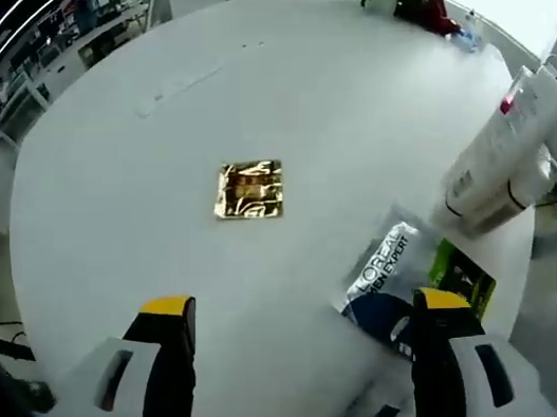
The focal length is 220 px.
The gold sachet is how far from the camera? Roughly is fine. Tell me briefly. 21 cm or so.
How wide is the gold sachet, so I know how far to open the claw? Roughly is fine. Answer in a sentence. I'd put it at 6 cm.
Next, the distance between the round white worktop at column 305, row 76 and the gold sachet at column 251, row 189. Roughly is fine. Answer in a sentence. I get 21 cm.
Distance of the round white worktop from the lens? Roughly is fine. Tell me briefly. Around 32 cm.
